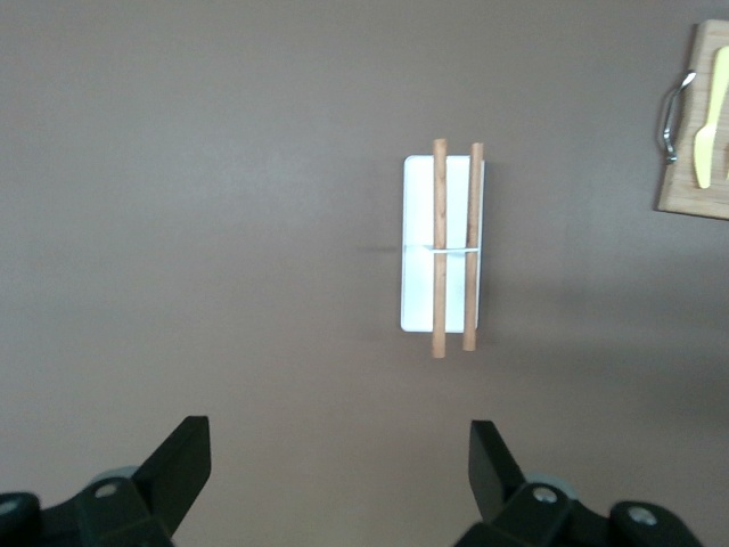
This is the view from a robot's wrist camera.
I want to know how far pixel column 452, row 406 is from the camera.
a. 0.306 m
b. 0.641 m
b
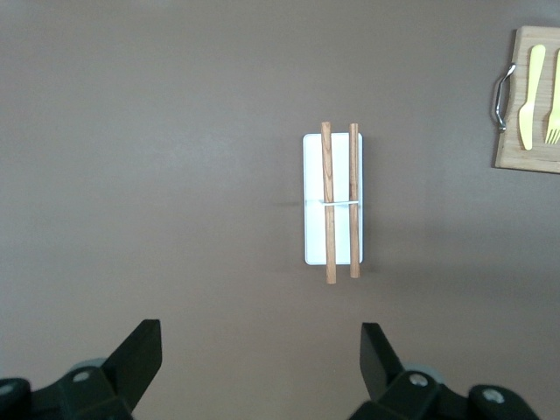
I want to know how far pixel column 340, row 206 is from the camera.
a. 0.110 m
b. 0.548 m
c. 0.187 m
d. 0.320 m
b
